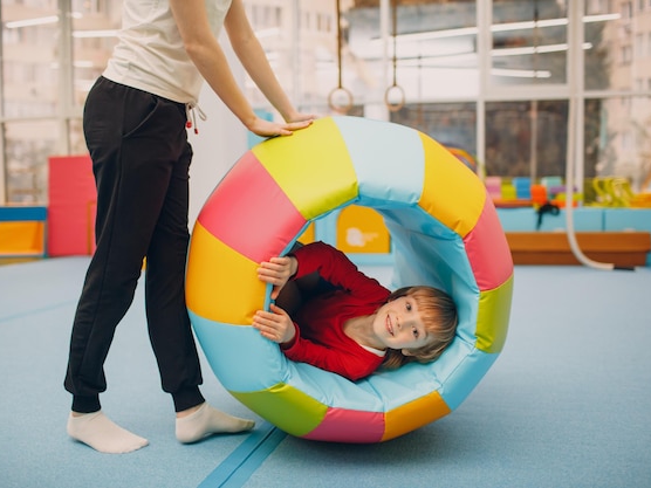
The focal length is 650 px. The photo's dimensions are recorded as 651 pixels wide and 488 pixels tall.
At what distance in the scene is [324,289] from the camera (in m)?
2.16

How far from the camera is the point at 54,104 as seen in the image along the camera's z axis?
28.7 feet

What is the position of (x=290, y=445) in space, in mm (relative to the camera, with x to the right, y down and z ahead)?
(-94, 547, 1761)

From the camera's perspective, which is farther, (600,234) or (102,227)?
(600,234)

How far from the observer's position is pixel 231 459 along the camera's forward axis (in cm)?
165

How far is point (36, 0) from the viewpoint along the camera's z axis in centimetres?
869

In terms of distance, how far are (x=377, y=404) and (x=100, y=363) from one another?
716 mm

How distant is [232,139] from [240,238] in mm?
2538

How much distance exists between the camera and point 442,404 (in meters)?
1.68

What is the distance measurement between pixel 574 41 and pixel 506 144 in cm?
348

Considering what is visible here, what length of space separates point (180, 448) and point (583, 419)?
118 cm

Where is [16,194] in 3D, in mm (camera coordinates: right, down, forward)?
(-4322, -689, 9039)

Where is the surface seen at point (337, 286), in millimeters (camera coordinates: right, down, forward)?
(39, 136, 2086)

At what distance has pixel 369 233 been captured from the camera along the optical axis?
229 inches

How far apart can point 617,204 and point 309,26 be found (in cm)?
427

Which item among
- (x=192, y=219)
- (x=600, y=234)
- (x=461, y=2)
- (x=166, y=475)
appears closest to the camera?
(x=166, y=475)

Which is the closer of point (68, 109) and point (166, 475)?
point (166, 475)

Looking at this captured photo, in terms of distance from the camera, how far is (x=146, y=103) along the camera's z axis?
5.22 ft

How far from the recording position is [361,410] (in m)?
1.61

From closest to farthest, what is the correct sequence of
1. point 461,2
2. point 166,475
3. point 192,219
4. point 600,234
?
point 166,475, point 192,219, point 600,234, point 461,2

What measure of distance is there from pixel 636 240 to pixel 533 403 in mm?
4132

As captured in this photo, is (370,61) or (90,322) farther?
(370,61)

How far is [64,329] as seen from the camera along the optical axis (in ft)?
10.6
